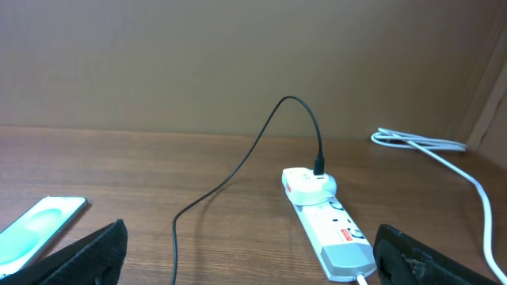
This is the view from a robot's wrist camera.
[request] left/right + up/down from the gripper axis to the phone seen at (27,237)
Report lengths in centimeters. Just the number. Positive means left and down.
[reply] [+27.8, +16.7]
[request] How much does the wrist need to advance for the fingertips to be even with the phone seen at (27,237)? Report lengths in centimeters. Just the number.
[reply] 16.4
